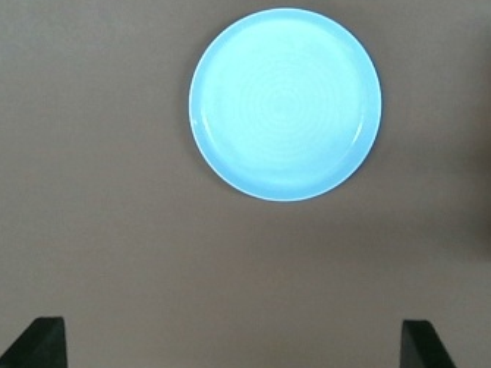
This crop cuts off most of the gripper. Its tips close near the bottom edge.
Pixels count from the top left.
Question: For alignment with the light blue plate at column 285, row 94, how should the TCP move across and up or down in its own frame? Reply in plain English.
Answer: I'd say 0.026 meters to the right and 0.069 meters up.

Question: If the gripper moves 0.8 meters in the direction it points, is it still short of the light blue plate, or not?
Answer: No

